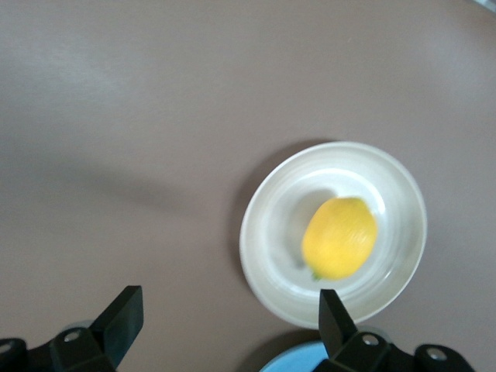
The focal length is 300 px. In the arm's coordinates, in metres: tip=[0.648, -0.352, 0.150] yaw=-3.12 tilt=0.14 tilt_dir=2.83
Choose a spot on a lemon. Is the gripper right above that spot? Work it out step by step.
Lemon: at (339, 237)
Where the gripper would land: (221, 229)
Offset right in the picture ≈ 0.102 m
Offset up in the picture ≈ 0.003 m
Picture right, in the arm's axes = (cos(yaw), sin(yaw)) = (cos(-3.12), sin(-3.12)) = (-1.000, -0.022)
Picture up, in the arm's axes = (-sin(yaw), cos(yaw)) = (0.022, -1.000)
Move = offset right × picture right + offset up × picture up = 0.102 × (-1.000, -0.022) + 0.003 × (0.022, -1.000) = (-0.102, -0.005) m
Target = tip + move = (0.648, -0.352) + (-0.102, -0.005) = (0.546, -0.357) m
Length of the move = √((-0.102)² + (-0.005)²) = 0.102 m
Lined up (within 0.02 m)? 0.102 ≥ 0.02, so no
